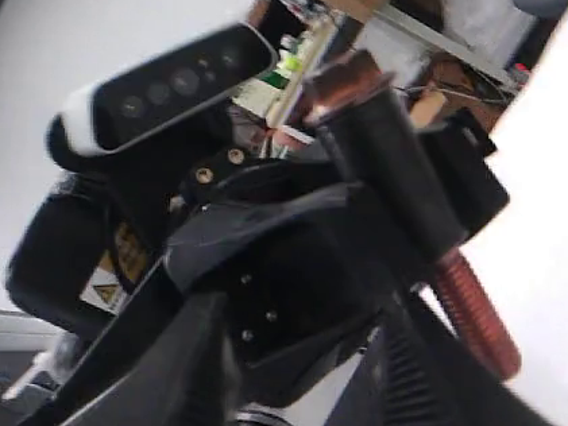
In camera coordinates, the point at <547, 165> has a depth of 21.7 in.
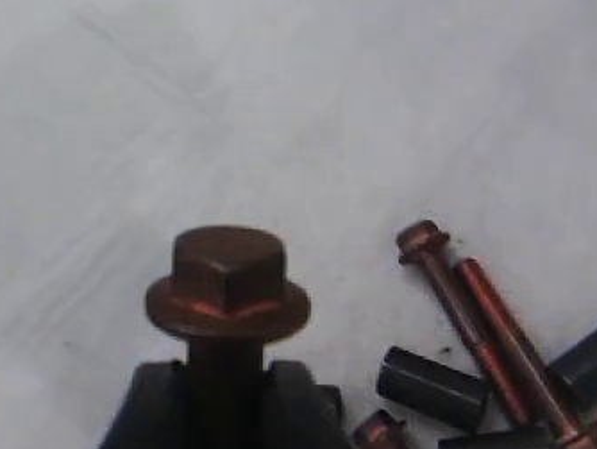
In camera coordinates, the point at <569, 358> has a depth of 12.0 in.
